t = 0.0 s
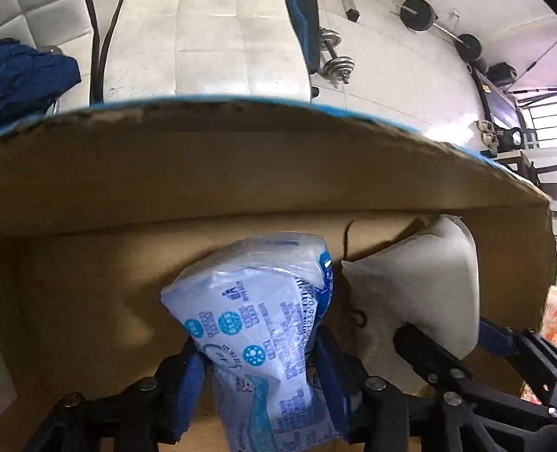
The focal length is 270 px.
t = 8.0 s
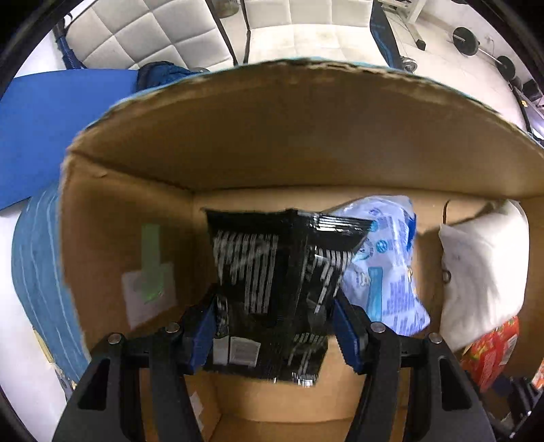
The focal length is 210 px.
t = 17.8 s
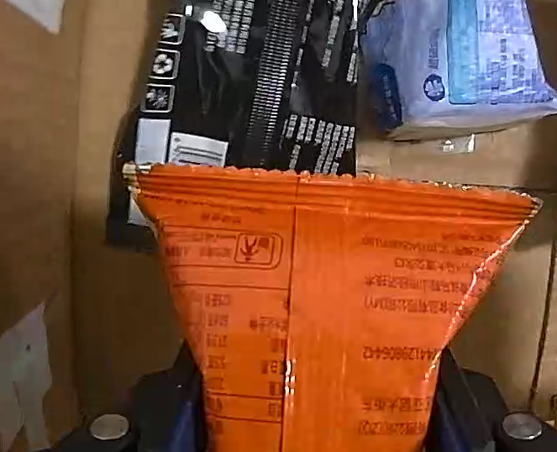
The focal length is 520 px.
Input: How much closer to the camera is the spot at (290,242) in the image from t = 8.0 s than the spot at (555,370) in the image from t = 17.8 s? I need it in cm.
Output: 12.3 cm
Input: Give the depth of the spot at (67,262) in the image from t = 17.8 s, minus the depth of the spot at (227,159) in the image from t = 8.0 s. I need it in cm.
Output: 8.1 cm
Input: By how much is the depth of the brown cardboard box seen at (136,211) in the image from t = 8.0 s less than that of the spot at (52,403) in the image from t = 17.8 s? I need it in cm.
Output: 6.1 cm
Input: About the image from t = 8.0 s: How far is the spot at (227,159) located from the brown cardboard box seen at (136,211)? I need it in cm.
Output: 5.5 cm
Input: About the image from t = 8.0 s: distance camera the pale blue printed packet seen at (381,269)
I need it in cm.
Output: 9.8 cm
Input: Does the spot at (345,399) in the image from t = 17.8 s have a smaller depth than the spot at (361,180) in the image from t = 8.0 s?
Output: yep
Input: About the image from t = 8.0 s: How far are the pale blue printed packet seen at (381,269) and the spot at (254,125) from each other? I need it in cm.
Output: 9.1 cm
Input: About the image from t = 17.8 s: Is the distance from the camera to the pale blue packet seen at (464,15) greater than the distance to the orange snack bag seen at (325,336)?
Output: yep
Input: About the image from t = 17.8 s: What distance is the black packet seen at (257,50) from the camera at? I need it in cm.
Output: 16.0 cm
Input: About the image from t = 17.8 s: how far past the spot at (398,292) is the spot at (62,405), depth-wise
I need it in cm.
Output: 7.3 cm
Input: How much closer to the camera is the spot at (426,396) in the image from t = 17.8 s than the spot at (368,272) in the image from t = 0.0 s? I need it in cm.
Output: 4.8 cm
